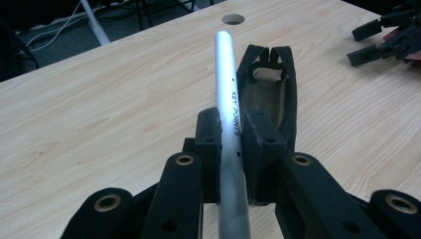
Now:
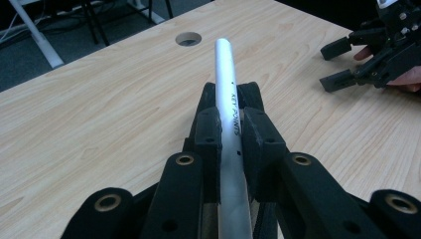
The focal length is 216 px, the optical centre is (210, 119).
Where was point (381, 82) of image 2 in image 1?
[402, 53]
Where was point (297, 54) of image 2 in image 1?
[330, 35]
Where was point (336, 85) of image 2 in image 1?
[361, 58]
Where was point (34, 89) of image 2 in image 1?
[111, 49]
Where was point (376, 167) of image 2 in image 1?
[389, 124]
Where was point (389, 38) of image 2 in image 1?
[415, 16]
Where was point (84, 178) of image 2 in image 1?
[151, 110]
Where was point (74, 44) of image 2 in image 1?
[123, 31]
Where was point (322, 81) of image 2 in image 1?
[349, 55]
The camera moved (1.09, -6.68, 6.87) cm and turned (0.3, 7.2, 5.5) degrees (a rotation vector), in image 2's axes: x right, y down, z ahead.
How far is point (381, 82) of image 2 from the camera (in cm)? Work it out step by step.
Same point in image 1: (402, 53)
Lens distortion: small
Corrected for the turn = (402, 53) rotated by (-0.3, -7.2, -5.5) degrees = (352, 45)
Shift in y = 45 − 82 = -37 px
Pixels from centre = 45 − 119 = -74 px
Depth = (focal length × move down − pixels from centre × move ahead) ÷ shift = (216 × (-6.68) − (-74) × 6.87) ÷ (-37) = (-1442.88 − (-508.38)) ÷ (-37) = -934.5 ÷ (-37) = 25.3 cm
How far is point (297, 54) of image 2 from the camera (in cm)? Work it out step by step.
Same point in image 1: (330, 35)
Lens distortion: small
Corrected for the turn = (330, 35) rotated by (-0.3, -7.2, -5.5) degrees = (289, 32)
Shift in y = 32 − 54 = -22 px
Pixels from centre = 32 − 119 = -87 px
Depth = (focal length × move down − pixels from centre × move ahead) ÷ shift = (216 × (-6.68) − (-87) × 6.87) ÷ (-22) = (-1442.88 − (-597.69)) ÷ (-22) = -845.19 ÷ (-22) = 38.4 cm
